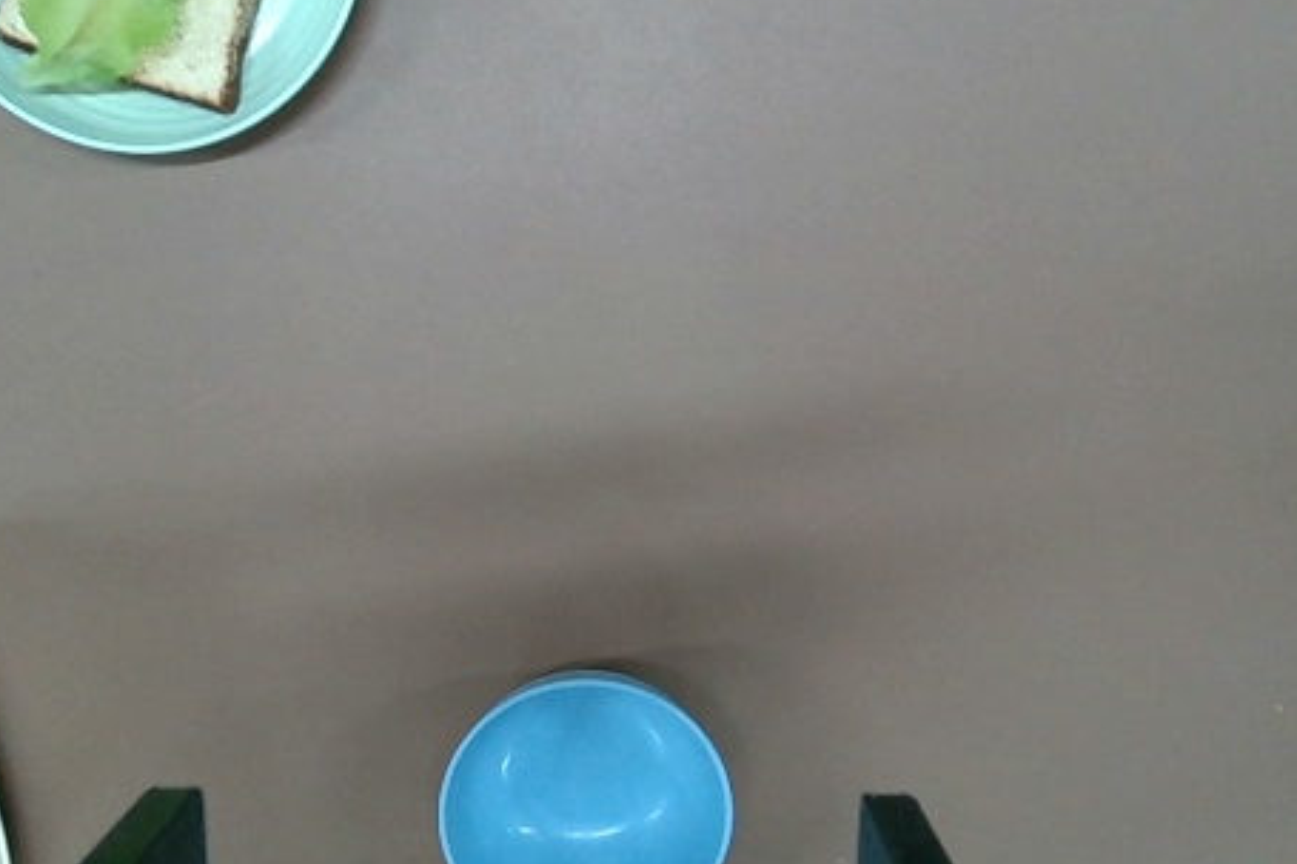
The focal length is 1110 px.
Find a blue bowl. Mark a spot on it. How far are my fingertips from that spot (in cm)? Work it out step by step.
Where the fingertips would meet: pixel (538, 817), depth ~ 16.4 cm
Blue bowl: pixel (588, 794), depth ~ 54.3 cm
Forward = object depth - fingertip depth = 54.3 - 16.4 = 37.9 cm
Right of the fingertips ~ 0.1 cm
Down from the fingertips ~ 13.2 cm
Total distance = sqrt(forward**2 + right**2 + down**2) = sqrt(37.9**2 + 0.1**2 + 13.2**2) = 40.1 cm
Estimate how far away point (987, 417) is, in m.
0.52
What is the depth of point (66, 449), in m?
0.52
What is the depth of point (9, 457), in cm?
52.1
